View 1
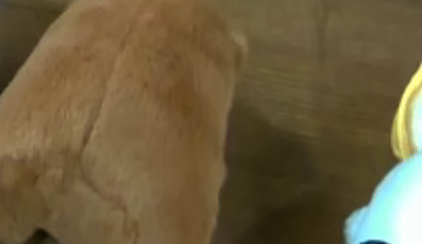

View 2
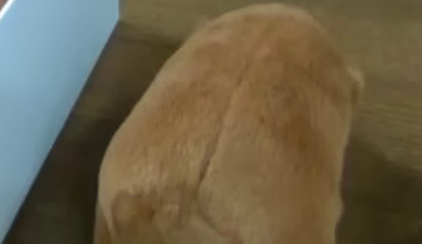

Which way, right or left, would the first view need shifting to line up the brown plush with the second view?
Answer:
right
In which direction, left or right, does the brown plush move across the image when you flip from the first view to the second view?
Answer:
right
